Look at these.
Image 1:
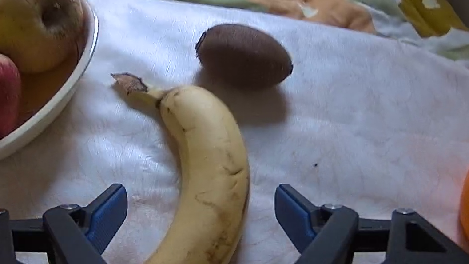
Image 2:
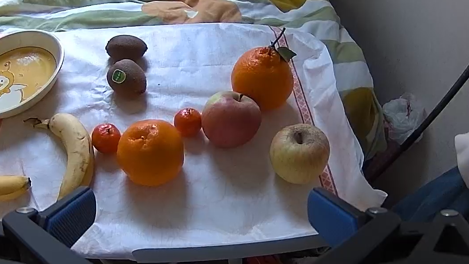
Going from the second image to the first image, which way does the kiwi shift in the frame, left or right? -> Right.
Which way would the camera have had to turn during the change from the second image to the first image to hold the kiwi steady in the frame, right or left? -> Right.
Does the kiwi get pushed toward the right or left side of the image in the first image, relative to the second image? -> Right.
